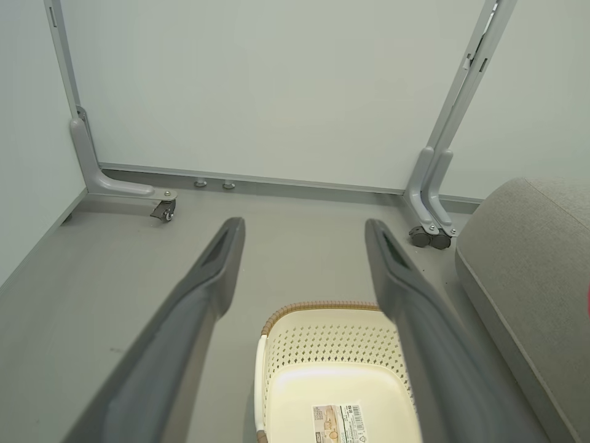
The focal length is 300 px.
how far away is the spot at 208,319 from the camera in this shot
approx. 0.078 m

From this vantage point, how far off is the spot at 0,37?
approx. 0.417 m

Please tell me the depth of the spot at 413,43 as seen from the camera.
approx. 0.717 m

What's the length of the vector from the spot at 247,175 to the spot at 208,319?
approx. 0.840 m

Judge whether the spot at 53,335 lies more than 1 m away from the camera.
no

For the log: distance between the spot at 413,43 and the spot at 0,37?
approx. 0.813 m

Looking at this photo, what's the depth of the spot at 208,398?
approx. 0.492 m

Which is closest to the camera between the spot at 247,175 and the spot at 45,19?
the spot at 45,19

